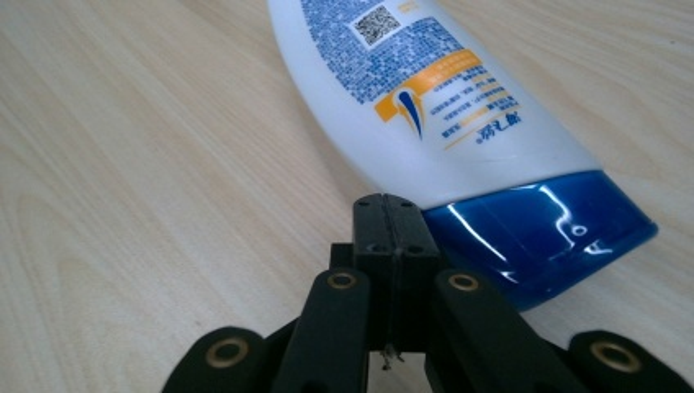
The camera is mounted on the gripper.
Input: How far does the glossy cap at (537, 234) sit from point (30, 171)? Measure in cm.
Output: ~20.8cm
Input: Tell me whether point (64, 25) is closer to the camera than the glossy cap at (537, 234). Answer yes or no.
Output: no
Input: Can you tell if point (17, 248) is more than 10cm away from the camera? Answer yes or no.
Output: yes
